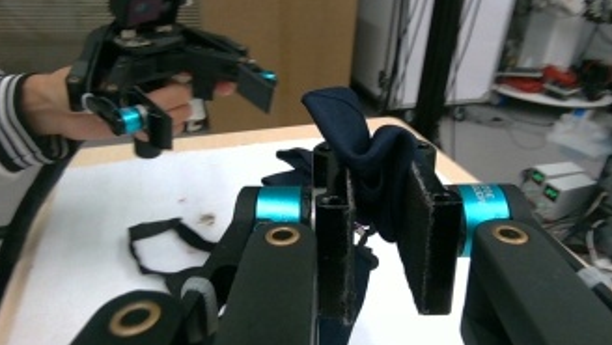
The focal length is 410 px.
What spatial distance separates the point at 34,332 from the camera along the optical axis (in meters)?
0.35

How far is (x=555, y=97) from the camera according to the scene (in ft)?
8.26

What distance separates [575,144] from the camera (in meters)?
2.25

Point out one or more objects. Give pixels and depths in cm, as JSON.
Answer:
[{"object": "cloth", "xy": [357, 151], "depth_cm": 10.5}]

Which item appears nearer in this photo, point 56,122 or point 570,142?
point 56,122

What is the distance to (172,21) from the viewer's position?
1.029ft

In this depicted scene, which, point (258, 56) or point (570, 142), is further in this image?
point (570, 142)

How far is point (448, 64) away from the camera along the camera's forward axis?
54.99 inches

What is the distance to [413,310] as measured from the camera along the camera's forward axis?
0.37 meters

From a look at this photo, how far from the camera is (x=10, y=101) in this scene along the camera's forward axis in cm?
32.1

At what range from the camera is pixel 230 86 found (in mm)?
319

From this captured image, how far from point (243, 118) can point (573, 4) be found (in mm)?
2097

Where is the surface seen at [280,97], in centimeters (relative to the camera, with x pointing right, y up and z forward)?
(-12.4, 38.0, 205.8)

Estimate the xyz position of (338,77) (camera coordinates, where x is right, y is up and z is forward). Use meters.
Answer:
(0.174, 0.500, 2.103)

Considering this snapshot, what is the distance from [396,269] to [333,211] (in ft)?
1.18

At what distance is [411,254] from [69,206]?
506 mm

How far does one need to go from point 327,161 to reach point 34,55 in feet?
7.42

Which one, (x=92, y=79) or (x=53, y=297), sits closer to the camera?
(x=92, y=79)
